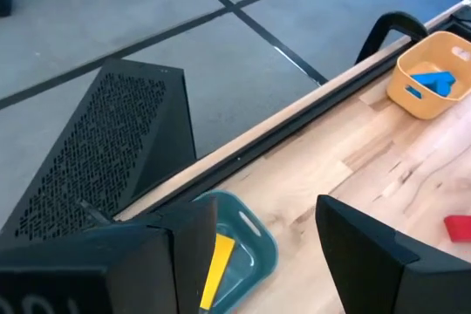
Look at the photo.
Does the red block seen at (470, 228) need to be pushed right or left to be horizontally centred in the photo?
(A) right
(B) left
(B) left
If the robot picked up the yellow block seen at (224, 242), would it need to carry it left or right to reach the red block seen at (470, 228)?
(A) left
(B) right
(B) right
